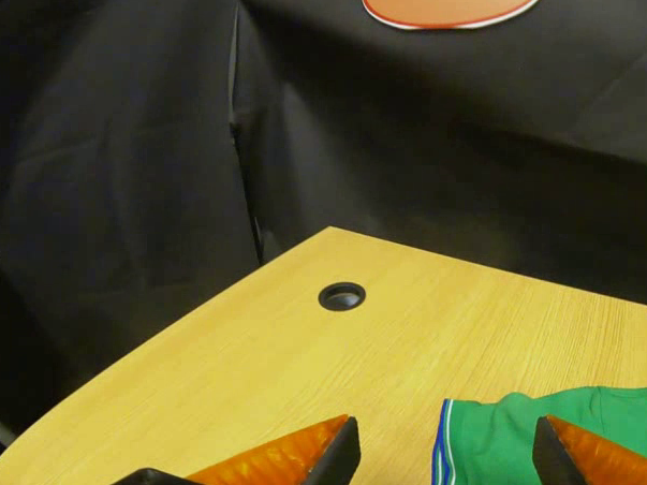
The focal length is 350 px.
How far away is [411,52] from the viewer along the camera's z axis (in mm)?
319

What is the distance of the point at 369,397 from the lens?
248mm

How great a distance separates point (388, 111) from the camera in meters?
0.387

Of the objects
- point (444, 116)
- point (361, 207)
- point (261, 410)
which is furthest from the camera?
point (361, 207)

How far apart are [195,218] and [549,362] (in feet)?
1.929

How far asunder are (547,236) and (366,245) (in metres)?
0.231

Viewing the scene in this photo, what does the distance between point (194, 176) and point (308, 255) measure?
0.284 m

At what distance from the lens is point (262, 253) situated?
710 mm

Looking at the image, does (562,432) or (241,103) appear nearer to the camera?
(562,432)

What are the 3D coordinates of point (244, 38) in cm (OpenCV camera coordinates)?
(-17.4, -37.5, 48.0)

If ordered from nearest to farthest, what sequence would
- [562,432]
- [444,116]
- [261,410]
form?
[562,432] → [261,410] → [444,116]

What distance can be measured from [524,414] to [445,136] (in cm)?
32.7

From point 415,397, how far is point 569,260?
0.252 m

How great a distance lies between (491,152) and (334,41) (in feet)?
0.862

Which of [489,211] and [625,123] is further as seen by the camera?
[489,211]

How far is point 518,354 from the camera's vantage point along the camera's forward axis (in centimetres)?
24.3

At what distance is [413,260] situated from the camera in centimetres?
40.1

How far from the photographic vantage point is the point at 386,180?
1.469 ft

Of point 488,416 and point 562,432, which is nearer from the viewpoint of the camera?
point 562,432

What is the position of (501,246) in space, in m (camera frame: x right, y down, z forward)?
(0.213, 0.005, 0.373)

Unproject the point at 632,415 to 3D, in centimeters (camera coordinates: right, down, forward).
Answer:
(20.9, 15.3, 14.4)

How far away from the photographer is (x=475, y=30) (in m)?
0.261

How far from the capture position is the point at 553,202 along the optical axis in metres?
0.299
